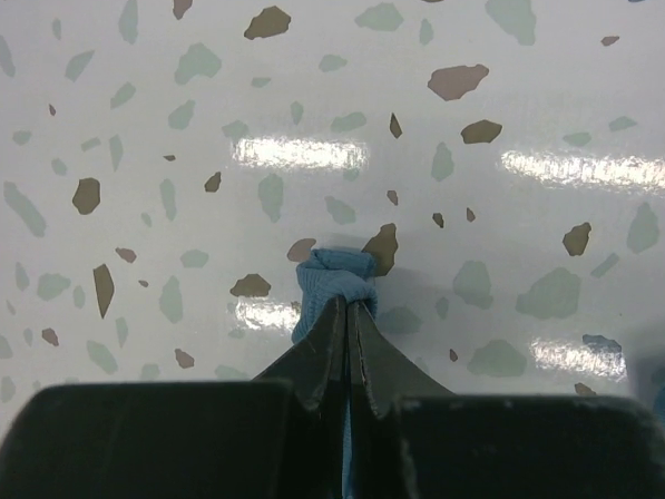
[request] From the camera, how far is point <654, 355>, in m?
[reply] 0.153 meters
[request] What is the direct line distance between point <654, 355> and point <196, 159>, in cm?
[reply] 19.6 centimeters
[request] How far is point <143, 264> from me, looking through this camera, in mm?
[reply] 207 millimeters
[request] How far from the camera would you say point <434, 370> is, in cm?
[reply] 17.7 centimeters
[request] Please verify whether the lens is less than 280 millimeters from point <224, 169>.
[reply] Yep
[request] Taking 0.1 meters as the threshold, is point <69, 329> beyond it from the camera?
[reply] Yep
